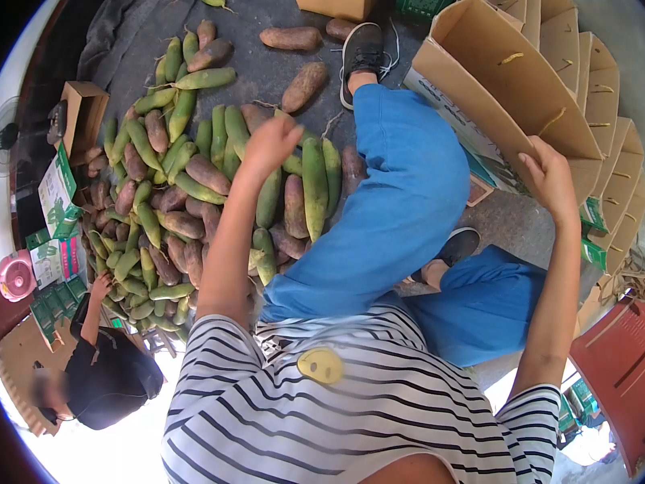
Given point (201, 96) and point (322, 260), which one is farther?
point (201, 96)

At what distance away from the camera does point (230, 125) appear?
56.8 centimetres

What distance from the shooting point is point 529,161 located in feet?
0.81

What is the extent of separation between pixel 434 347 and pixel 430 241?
0.24 metres

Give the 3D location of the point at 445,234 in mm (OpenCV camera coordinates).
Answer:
(143, -8, 264)

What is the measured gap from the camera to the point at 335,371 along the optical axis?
21.1 cm

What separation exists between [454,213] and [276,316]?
1.038 ft

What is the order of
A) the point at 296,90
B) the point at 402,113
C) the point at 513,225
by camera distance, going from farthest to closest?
the point at 513,225, the point at 296,90, the point at 402,113

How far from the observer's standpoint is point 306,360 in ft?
0.72

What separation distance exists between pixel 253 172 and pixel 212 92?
0.56m

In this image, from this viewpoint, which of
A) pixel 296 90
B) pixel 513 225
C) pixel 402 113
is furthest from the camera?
pixel 513 225

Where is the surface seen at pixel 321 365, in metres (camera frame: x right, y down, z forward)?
(-0.003, 0.117, 0.215)

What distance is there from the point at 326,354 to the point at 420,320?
24.2 cm

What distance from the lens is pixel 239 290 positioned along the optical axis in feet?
1.09

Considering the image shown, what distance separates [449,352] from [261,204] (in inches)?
21.69

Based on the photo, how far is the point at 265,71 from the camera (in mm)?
580

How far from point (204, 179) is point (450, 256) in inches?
27.40

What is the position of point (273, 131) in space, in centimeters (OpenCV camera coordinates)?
(-7.2, -15.7, 32.5)

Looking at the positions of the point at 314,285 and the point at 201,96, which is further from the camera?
the point at 201,96

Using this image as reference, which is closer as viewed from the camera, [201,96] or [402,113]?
[402,113]

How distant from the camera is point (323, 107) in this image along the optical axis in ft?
1.95

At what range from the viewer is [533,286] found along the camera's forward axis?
282 mm

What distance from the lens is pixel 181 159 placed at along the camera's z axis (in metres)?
0.62
